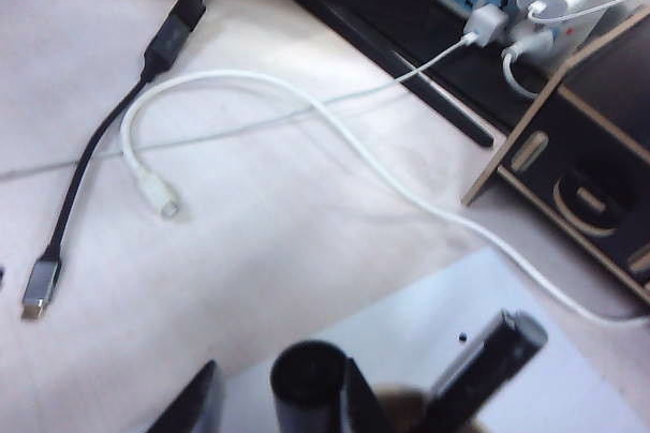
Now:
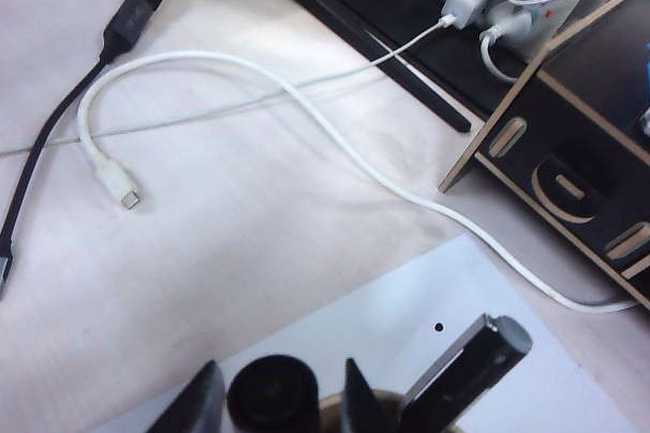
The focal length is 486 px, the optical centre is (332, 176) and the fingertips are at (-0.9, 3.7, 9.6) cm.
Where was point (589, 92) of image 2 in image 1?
[609, 107]
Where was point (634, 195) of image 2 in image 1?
out of view
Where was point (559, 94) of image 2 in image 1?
[580, 110]
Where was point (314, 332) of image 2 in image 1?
[341, 339]
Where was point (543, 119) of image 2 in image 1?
[564, 134]
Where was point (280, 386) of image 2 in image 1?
[316, 367]
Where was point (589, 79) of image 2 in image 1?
[609, 95]
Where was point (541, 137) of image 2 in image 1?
[562, 151]
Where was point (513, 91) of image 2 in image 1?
[533, 107]
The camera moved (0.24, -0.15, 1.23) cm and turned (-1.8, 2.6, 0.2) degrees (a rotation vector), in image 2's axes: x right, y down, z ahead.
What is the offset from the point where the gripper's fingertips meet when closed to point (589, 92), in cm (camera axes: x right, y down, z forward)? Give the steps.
Match in image 1: (609, 107)
Lens distortion: small
Corrected for the turn = (609, 107) rotated by (1.8, -2.6, -0.2) degrees = (582, 92)
Disparity in x = 582 - 589 = -7 px, too small to triangulate
Depth by eye ~ 24.2 cm
Right of the camera = (x - centre x) * depth / focal length = (589 - 332) * 24.2 / 486 = 12.8 cm
Down from the camera = (y - centre y) * depth / focal length = (92 - 176) * 24.2 / 486 = -4.2 cm
Offset = (right, down, depth) - fingertips = (12.8, -4.2, 24.2) - (-0.9, 3.7, 9.6) = (13.7, -7.9, 14.6) cm
Is that point where the fingertips would close? no
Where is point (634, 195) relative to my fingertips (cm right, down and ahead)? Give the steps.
Match in image 1: out of view, so can't triangulate
Depth by eye ~ 24.0 cm
Right of the camera = (x - centre x) * depth / focal length = (634 - 332) * 24.0 / 486 = 14.9 cm
Down from the camera = (y - centre y) * depth / focal length = (195 - 176) * 24.0 / 486 = 0.9 cm
Offset = (right, down, depth) - fingertips = (14.9, 0.9, 24.0) - (-0.9, 3.7, 9.6) = (15.8, -2.8, 14.4) cm
Is that point where the fingertips would close? no
